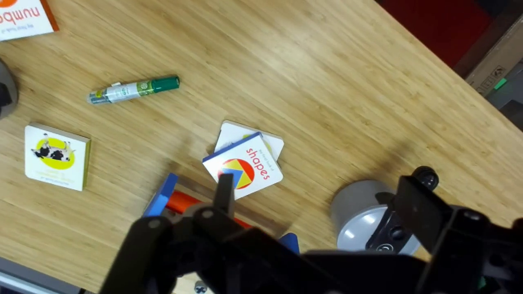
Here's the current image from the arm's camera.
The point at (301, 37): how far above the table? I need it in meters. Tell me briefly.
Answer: It's 0.000 m up.
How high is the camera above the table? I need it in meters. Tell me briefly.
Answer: The camera is at 0.433 m.
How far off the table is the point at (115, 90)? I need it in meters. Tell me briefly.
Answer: Its height is 0.020 m.
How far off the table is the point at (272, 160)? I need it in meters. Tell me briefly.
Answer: Its height is 0.027 m.
